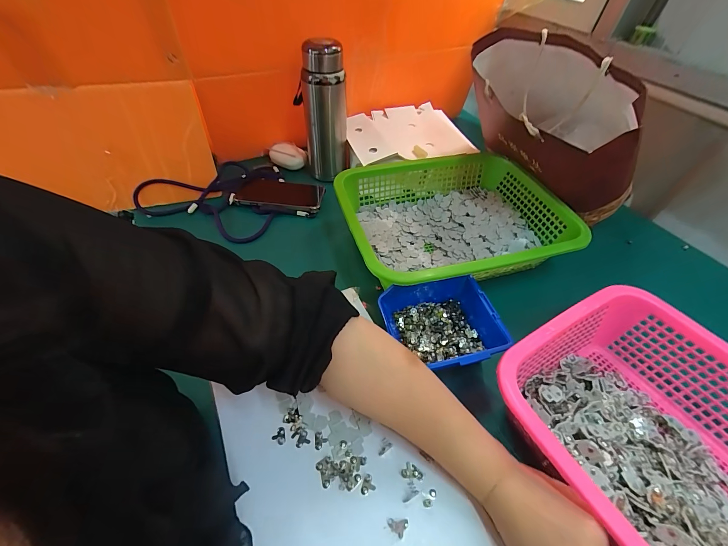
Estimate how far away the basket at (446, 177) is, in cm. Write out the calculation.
Edges: (355, 244), (582, 220)
Real span ≈ 38.2 cm
Span in the image = √((582 - 355)² + (244 - 220)²) = 228 px
Focal length ≈ 310 px
Distance from the camera = focal length · real span / span in the image = 310 · 38.2 / 228 = 51.9 cm
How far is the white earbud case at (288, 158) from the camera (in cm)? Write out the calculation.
Edges: (269, 148), (306, 163)
Real span ≈ 8.9 cm
Span in the image = √((306 - 269)² + (163 - 148)²) = 40 px
Distance from the camera = focal length · real span / span in the image = 310 · 8.9 / 40 = 69.0 cm
